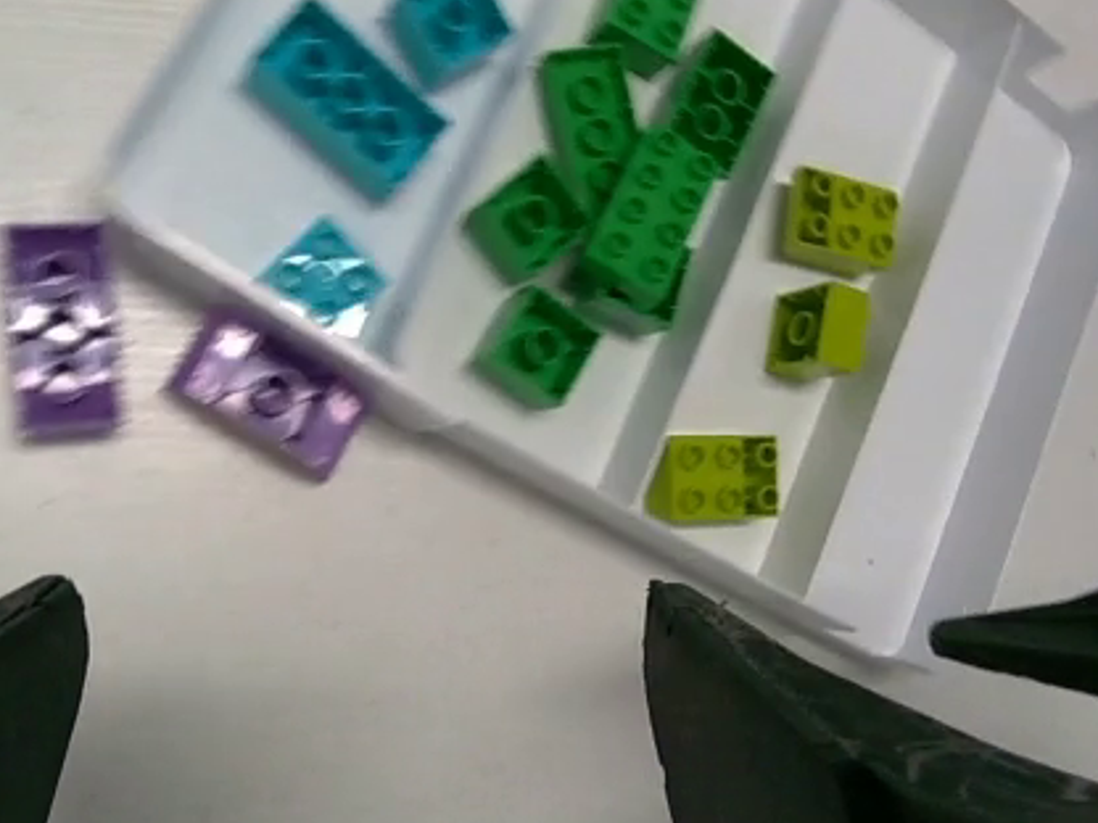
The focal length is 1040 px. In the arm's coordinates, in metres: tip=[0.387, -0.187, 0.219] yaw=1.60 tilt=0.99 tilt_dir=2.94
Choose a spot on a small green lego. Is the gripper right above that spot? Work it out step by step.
Small green lego: pixel (843, 220)
Where the gripper would land: (176, 574)
Offset right in the image ≈ 0.250 m
Offset up in the image ≈ 0.139 m
Image right, in the arm's axes = (cos(yaw), sin(yaw)) = (cos(1.60), sin(1.60)) = (-0.029, 1.000)
Image up, in the arm's axes = (-sin(yaw), cos(yaw)) = (-1.000, -0.029)
Move = offset right × image right + offset up × image up = 0.250 × (-0.029, 1.000) + 0.139 × (-1.000, -0.029) = (-0.146, 0.246) m
Target = tip + move = (0.387, -0.187) + (-0.146, 0.246) = (0.241, 0.059) m
Distance to move = √((-0.146)² + 0.246²) = 0.286 m
Lined up (within 0.02 m)? 0.286 ≥ 0.02, so no
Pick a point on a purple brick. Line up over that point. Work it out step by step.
Purple brick: pixel (62, 307)
Where the gripper would land: (176, 574)
Offset right in the image ≈ -0.040 m
Offset up in the image ≈ 0.082 m
Image right, in the arm's axes = (cos(yaw), sin(yaw)) = (cos(1.60), sin(1.60)) = (-0.029, 1.000)
Image up, in the arm's axes = (-sin(yaw), cos(yaw)) = (-1.000, -0.029)
Move = offset right × image right + offset up × image up = -0.040 × (-0.029, 1.000) + 0.082 × (-1.000, -0.029) = (-0.081, -0.042) m
Target = tip + move = (0.387, -0.187) + (-0.081, -0.042) = (0.306, -0.229) m
Distance to move = √((-0.081)² + (-0.042)²) = 0.091 m
Lined up to begin with (within 0.02 m)? 0.091 ≥ 0.02, so no
